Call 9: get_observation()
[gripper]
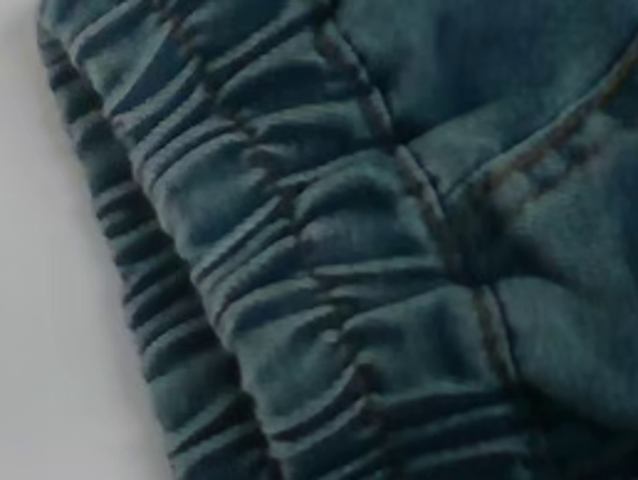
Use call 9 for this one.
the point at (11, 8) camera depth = 28 cm
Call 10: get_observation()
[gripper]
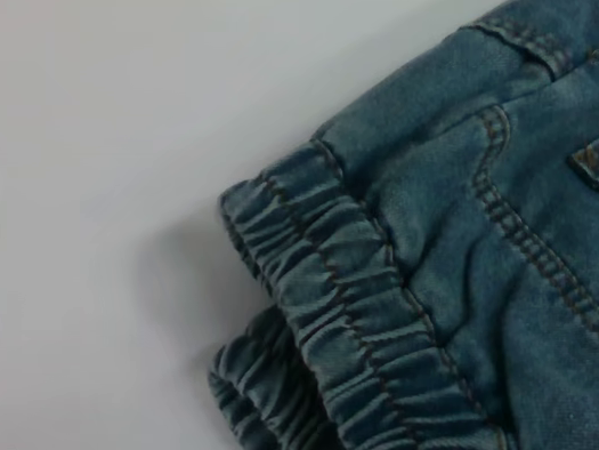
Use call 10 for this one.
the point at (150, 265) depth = 26 cm
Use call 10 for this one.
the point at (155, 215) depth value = 26 cm
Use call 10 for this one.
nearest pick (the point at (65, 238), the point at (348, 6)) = the point at (65, 238)
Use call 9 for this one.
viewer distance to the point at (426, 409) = 24 cm
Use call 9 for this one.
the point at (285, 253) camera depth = 25 cm
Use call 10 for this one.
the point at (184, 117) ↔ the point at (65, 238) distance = 7 cm
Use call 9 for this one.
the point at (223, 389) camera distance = 25 cm
